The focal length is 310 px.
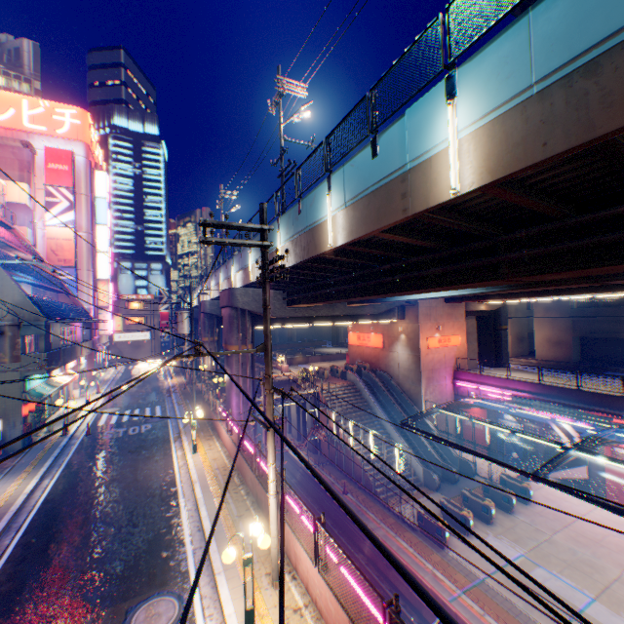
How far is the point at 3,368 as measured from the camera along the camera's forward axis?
17.5 m

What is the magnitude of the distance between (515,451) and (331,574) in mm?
25827

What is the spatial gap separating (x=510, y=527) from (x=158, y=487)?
19852mm

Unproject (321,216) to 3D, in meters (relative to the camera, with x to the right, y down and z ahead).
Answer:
(0.34, -3.51, 11.51)

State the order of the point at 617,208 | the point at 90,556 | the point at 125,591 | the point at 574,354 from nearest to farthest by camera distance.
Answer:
the point at 617,208
the point at 125,591
the point at 90,556
the point at 574,354

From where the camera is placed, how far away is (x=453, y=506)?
1900 centimetres

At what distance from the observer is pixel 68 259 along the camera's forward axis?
3556 cm

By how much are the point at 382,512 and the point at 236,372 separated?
1355cm

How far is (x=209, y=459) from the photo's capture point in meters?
15.6

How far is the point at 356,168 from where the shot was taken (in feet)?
31.1

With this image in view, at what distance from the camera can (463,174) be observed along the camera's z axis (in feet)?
20.6

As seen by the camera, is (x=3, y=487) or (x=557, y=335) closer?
(x=3, y=487)

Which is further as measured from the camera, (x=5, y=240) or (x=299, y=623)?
(x=5, y=240)

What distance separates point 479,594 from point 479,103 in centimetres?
1942

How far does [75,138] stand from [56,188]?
6.77 m

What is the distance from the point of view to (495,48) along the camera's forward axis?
5.59 m

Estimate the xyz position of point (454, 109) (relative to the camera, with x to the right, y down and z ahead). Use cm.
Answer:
(290, -411, 634)

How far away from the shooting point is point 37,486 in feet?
46.0

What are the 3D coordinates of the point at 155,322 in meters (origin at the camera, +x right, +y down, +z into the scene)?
(-31.49, 2.06, 62.78)

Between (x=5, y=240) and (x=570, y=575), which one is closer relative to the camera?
(x=570, y=575)

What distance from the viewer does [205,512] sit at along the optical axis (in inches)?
447

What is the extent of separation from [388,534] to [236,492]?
36.9ft

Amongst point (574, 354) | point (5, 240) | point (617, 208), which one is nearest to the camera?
point (617, 208)
